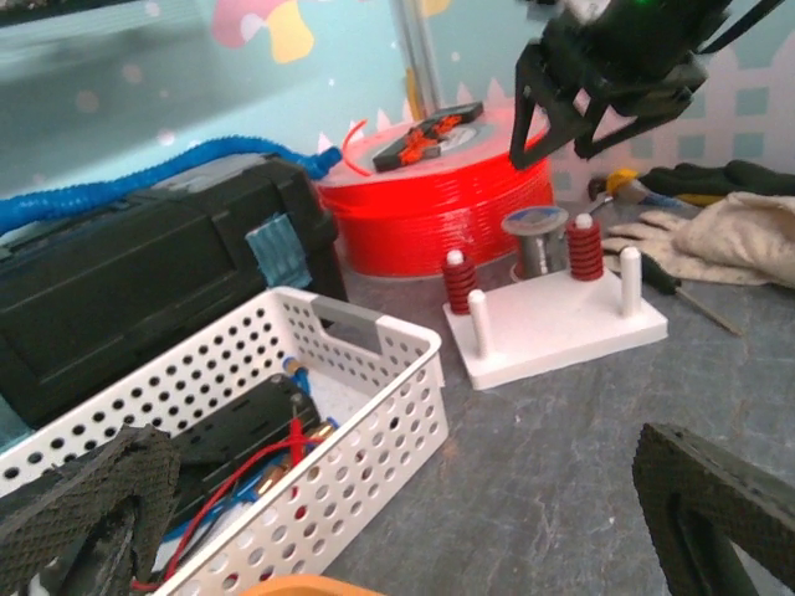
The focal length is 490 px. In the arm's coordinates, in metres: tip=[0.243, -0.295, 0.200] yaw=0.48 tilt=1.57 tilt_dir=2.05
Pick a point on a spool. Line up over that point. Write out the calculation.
Spool: pixel (537, 243)
Going straight down, the gripper lands: below the picture
Offset right in the picture ≈ 0.101 m
Offset up in the picture ≈ 0.395 m
Picture right, in the arm's axes = (cos(yaw), sin(yaw)) = (cos(0.48), sin(0.48)) = (0.887, 0.462)
Picture up, in the arm's axes = (-sin(yaw), cos(yaw)) = (-0.462, 0.887)
Move = offset right × picture right + offset up × picture up = 0.101 × (0.887, 0.462) + 0.395 × (-0.462, 0.887) = (-0.093, 0.397) m
Goal = tip + move = (0.243, -0.295) + (-0.093, 0.397) = (0.150, 0.102) m
Distance to move = √((-0.093)² + 0.397²) = 0.408 m
Already lined up (within 0.02 m)? 0.408 ≥ 0.02, so no
